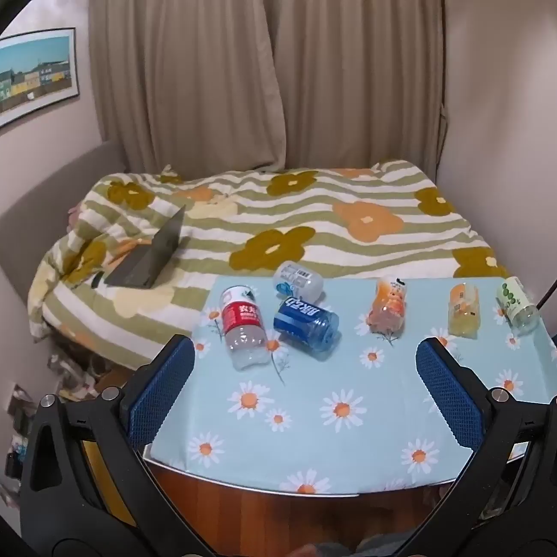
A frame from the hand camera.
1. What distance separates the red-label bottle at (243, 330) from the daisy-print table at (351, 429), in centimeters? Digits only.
21.2
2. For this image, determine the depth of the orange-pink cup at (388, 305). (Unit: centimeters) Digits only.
40.1
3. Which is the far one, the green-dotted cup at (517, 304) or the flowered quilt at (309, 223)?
flowered quilt
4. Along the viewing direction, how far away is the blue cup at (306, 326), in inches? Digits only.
15.0
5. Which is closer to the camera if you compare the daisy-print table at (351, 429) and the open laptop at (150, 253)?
daisy-print table
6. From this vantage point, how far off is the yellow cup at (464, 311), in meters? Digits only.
0.384
